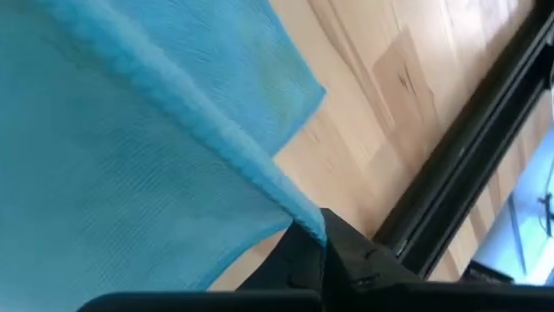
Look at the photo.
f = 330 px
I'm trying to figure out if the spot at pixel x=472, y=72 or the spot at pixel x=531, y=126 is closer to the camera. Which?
spot at pixel x=472, y=72
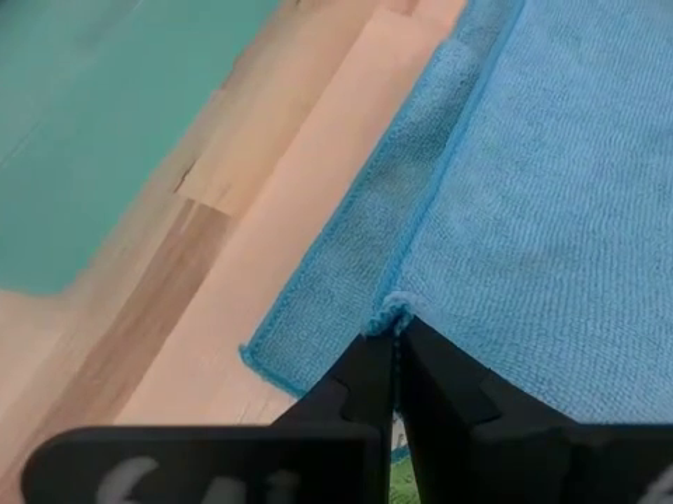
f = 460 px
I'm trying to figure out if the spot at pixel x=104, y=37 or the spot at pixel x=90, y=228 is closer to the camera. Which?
spot at pixel x=90, y=228
